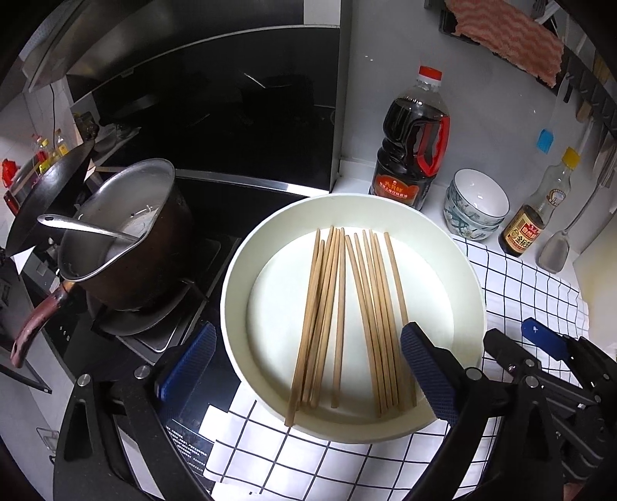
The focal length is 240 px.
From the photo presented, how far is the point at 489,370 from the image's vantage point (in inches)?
9.32

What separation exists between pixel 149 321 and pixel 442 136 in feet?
1.46

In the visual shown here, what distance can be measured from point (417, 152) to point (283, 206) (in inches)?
9.50

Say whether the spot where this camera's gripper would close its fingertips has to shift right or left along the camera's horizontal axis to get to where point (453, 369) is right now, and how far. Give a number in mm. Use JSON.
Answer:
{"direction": "right", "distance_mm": 53}

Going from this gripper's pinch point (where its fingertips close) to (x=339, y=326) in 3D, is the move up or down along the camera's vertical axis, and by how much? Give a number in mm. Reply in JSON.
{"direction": "down", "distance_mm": 43}

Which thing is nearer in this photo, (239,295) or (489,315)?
(239,295)

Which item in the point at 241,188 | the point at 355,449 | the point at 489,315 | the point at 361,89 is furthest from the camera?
the point at 241,188

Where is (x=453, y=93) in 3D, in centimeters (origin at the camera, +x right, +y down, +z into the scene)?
(23.4, -26.6, 25.9)

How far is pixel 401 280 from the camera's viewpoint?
29.7cm

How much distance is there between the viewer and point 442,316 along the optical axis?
26.6 centimetres

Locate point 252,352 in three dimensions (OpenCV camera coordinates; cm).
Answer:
(-6.2, 10.5, 24.2)

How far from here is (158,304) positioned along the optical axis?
0.25 metres

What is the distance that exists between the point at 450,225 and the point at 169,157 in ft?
2.02

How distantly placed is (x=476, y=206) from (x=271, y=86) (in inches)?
15.17

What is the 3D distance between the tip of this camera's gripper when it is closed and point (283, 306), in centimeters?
14.9

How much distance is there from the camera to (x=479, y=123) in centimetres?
27.6

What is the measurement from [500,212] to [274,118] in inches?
15.66

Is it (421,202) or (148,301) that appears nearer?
(148,301)

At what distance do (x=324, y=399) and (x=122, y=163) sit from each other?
79.6 centimetres

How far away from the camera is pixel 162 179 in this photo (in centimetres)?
26.3

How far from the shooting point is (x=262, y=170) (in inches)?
16.60

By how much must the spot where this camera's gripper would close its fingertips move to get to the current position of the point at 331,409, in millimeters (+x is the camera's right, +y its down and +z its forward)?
(23, 120, 76)

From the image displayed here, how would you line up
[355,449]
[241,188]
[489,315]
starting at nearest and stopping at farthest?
[355,449], [489,315], [241,188]

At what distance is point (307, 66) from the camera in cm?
24.3

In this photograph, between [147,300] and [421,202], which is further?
[421,202]

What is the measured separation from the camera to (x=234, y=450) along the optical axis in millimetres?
184

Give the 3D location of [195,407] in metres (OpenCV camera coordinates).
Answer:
(-0.131, 0.173, 0.211)
